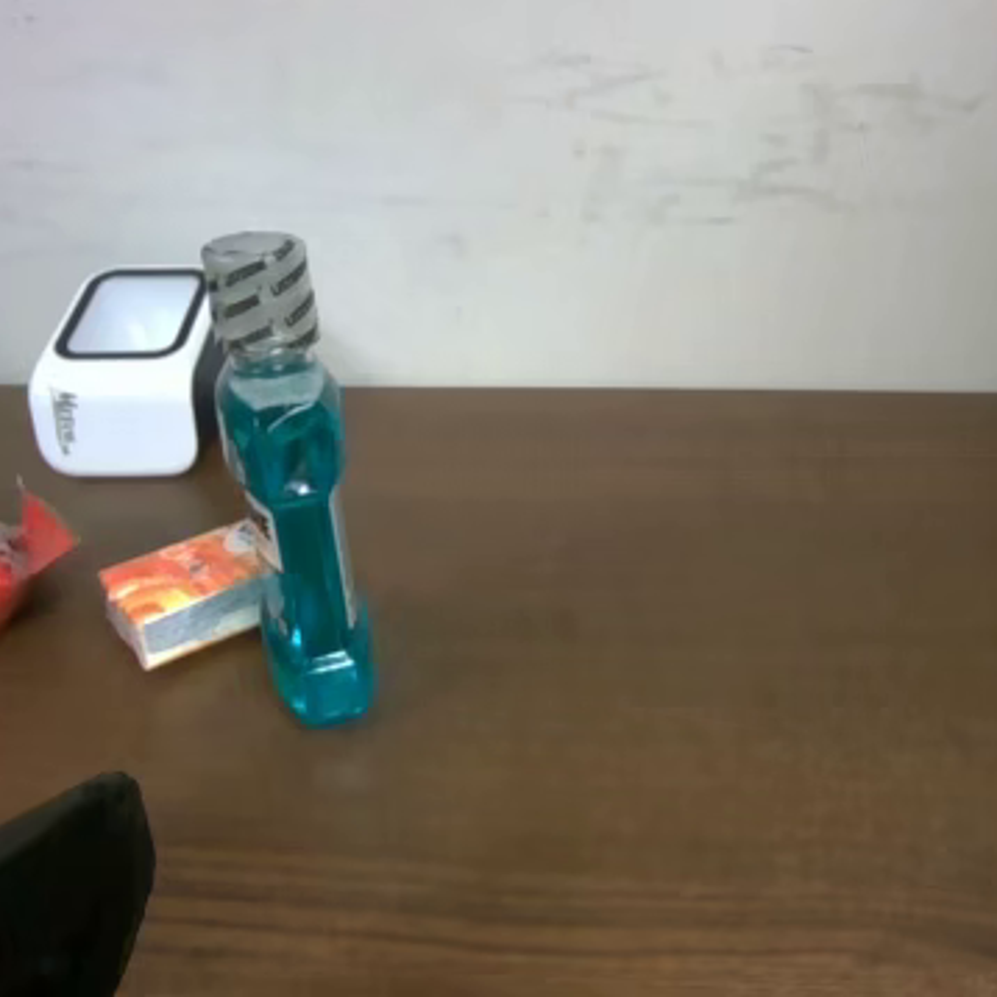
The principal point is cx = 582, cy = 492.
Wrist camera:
**the fingertips are the origin. camera axes are x right, y down, z forward. where is the bottle, in centimetres?**
[-9.4, -6.5, 18.3]

